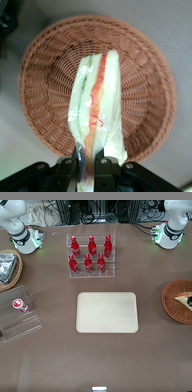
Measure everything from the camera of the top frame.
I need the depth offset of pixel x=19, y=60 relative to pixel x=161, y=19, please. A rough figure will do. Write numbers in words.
One hundred one millimetres
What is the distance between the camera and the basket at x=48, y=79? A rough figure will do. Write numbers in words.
Three hundred thirty-six millimetres
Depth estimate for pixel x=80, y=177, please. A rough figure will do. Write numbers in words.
One hundred twenty-seven millimetres
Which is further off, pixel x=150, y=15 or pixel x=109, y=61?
Pixel x=150, y=15
